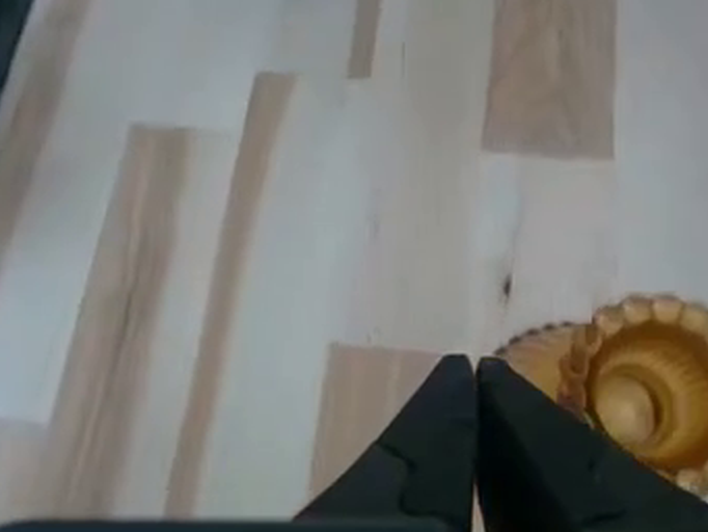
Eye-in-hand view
Is the point at x=491, y=75 less than 200 millimeters from the camera?
Answer:
no
I'm trying to figure out if the point at x=237, y=134 or the point at x=532, y=346 is closer to the camera. Which?
Answer:
the point at x=532, y=346
How far does the camera sit from the point at x=389, y=271?
Answer:
226 millimeters
